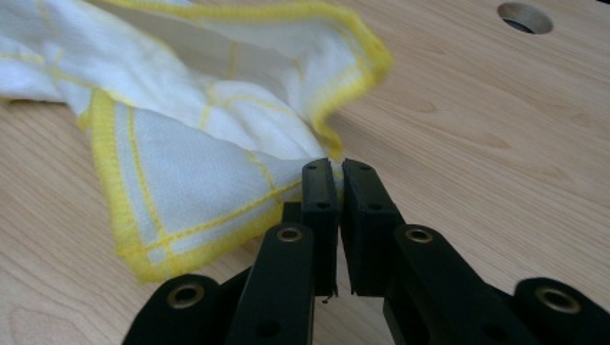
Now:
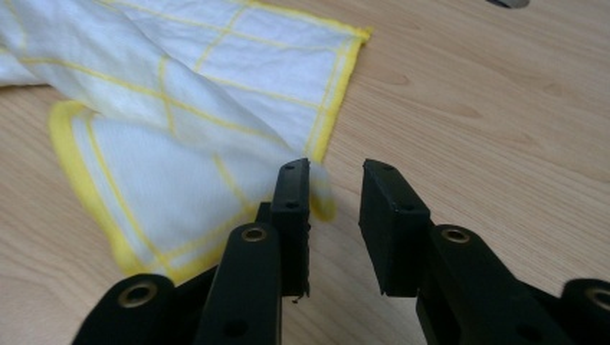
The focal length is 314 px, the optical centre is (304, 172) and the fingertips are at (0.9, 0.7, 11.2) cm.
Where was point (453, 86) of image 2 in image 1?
[480, 115]
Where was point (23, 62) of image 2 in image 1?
[51, 75]
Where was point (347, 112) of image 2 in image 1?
[374, 140]
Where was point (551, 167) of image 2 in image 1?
[584, 203]
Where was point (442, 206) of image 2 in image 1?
[473, 242]
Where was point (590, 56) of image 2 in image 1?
out of view
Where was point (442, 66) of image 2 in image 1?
[468, 93]
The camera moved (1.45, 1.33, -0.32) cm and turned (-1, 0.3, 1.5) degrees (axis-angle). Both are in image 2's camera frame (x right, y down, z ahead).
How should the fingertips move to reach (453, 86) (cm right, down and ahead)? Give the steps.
In image 1: (480, 115)
Lens distortion: small
With the camera's turn undone = (480, 115) rotated by (1, -0.3, -1.5) degrees = (477, 105)
Shift in x = 477 - 453 = 24 px
Pixels from centre = 477 - 304 = 173 px
Depth = (focal length × move right - pixels from centre × move ahead) / shift = (314 × 1.45 - 173 × (-0.32)) / 24 = (455.3 - (-55.36)) / 24 = 510.66 / 24 = 21.3 cm
Right of the camera = (x - centre x) × depth / focal length = (453 - 304) × 21.3 / 314 = 10.1 cm
Down from the camera = (y - centre y) × depth / focal length = (86 - 172) × 21.3 / 314 = -5.8 cm
Offset = (right, down, depth) - fingertips = (10.1, -5.8, 21.3) - (0.9, 0.7, 11.2) = (9.2, -6.5, 10.1) cm
Would closing now pinch that exact spot? no
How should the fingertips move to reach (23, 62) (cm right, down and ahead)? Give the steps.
In image 1: (51, 75)
Lens distortion: small
With the camera's turn undone = (51, 75) rotated by (1, -0.3, -1.5) degrees = (44, 75)
Shift in x = 44 - 23 = 21 px
Pixels from centre = 44 - 304 = -260 px
Depth = (focal length × move right - pixels from centre × move ahead) / shift = (314 × 1.45 - (-260) × (-0.32)) / 21 = (455.3 - 83.2) / 21 = 372.1 / 21 = 17.7 cm
Right of the camera ≈ -16.0 cm
Down from the camera ≈ -6.2 cm
Offset = (right, down, depth) - fingertips = (-16.0, -6.2, 17.7) - (0.9, 0.7, 11.2) = (-16.9, -6.9, 6.5) cm
Would closing now pinch that exact spot? no
